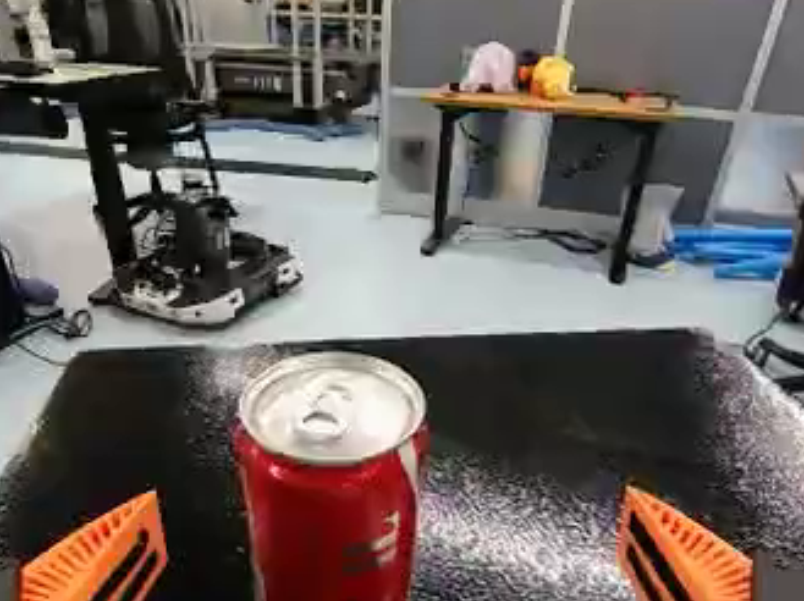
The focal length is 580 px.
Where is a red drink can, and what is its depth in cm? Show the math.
Position in the image: (331, 548)
Opposite edges: (245, 515), (419, 515)
Size in pixels = 419 - 245 = 174 px
Real size ≈ 5.4 cm
Distance from the camera = focal length × real size / size in pixels = 580 × 5.4 / 174 = 18.0 cm
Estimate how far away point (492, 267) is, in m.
2.70
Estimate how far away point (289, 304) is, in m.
2.31
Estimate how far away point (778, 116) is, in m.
2.62
